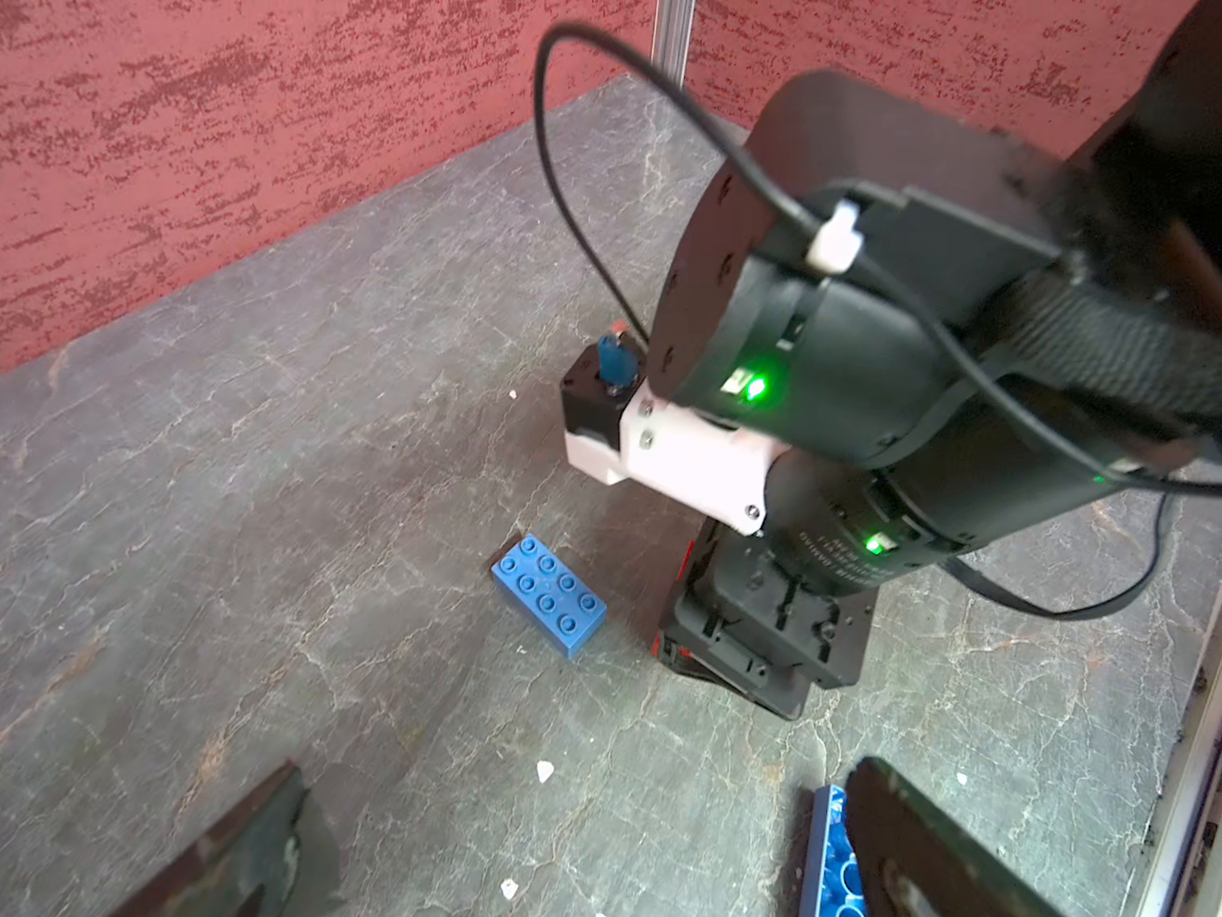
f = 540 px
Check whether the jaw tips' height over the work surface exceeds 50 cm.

No.

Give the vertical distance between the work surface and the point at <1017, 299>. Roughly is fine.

Its height is 24 cm.

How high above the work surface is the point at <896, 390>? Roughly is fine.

It's 22 cm up.

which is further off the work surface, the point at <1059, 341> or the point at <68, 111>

It's the point at <1059, 341>.

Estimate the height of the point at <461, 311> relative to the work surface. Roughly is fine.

Its height is 0 cm.

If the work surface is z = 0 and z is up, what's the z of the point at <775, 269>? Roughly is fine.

Its height is 24 cm.

